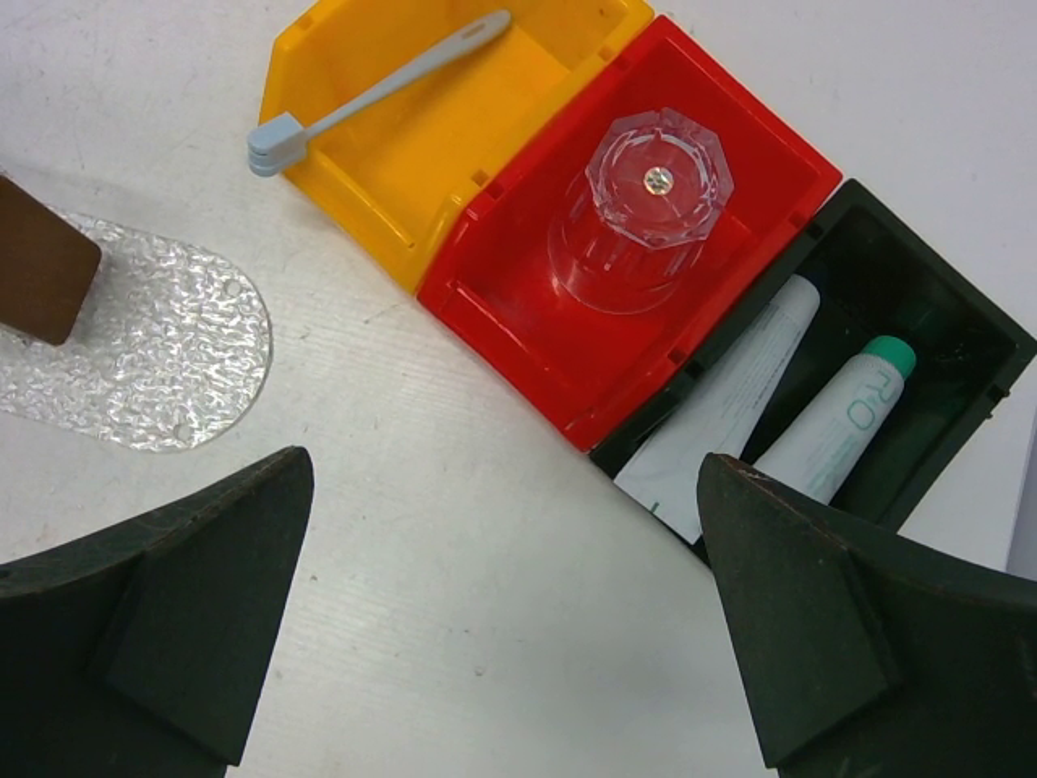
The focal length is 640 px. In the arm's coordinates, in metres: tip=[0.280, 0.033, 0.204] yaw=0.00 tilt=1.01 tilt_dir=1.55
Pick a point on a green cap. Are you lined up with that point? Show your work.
Green cap: at (891, 349)
Where the gripper would land if lowered vertically: (493, 473)
Gap right in the picture ≈ 0.214 m
Gap up in the picture ≈ 0.067 m
Picture right, in the arm's axes = (cos(yaw), sin(yaw)) = (cos(0.00), sin(0.00)) = (1.000, 0.000)
Picture up, in the arm's axes = (-sin(yaw), cos(yaw)) = (0.000, 1.000)
Move = gap right × picture right + gap up × picture up = 0.214 × (1.000, 0.000) + 0.067 × (0.000, 1.000) = (0.214, 0.067) m
Target = tip + move = (0.280, 0.033) + (0.214, 0.067) = (0.494, 0.100) m
Length of the move = √(0.214² + 0.067²) = 0.224 m
Lined up (within 0.02 m)? 0.224 ≥ 0.02, so no
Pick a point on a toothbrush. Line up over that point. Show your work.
Toothbrush: at (279, 141)
Where the gripper would land if lowered vertically: (493, 473)
Gap right in the picture ≈ -0.105 m
Gap up in the picture ≈ 0.155 m
Picture right, in the arm's axes = (cos(yaw), sin(yaw)) = (cos(0.00), sin(0.00)) = (1.000, 0.000)
Picture up, in the arm's axes = (-sin(yaw), cos(yaw)) = (0.000, 1.000)
Move = gap right × picture right + gap up × picture up = -0.105 × (1.000, 0.000) + 0.155 × (0.000, 1.000) = (-0.105, 0.155) m
Target = tip + move = (0.280, 0.033) + (-0.105, 0.155) = (0.175, 0.188) m
Length of the move = √((-0.105)² + 0.155²) = 0.187 m
Already lined up (within 0.02 m)? 0.187 ≥ 0.02, so no
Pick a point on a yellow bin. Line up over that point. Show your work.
Yellow bin: at (397, 170)
Where the gripper would land if lowered vertically: (493, 473)
Gap right in the picture ≈ -0.058 m
Gap up in the picture ≈ 0.174 m
Picture right, in the arm's axes = (cos(yaw), sin(yaw)) = (cos(0.00), sin(0.00)) = (1.000, 0.000)
Picture up, in the arm's axes = (-sin(yaw), cos(yaw)) = (0.000, 1.000)
Move = gap right × picture right + gap up × picture up = -0.058 × (1.000, 0.000) + 0.174 × (0.000, 1.000) = (-0.058, 0.174) m
Target = tip + move = (0.280, 0.033) + (-0.058, 0.174) = (0.222, 0.207) m
Length of the move = √((-0.058)² + 0.174²) = 0.183 m
Already lined up (within 0.02 m)? 0.183 ≥ 0.02, so no
